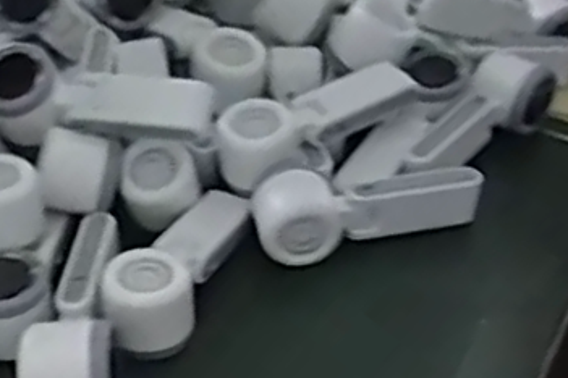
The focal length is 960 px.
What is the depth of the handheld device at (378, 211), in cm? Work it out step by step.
Edge pixels: (251, 214), (476, 211)
Actual size ≈ 16.6 cm
Apparent size = √((476 − 251)² + (214 − 211)²) = 225 px
Distance = focal length × actual size ÷ apparent size = 960 × 16.6 ÷ 225 = 70.8 cm
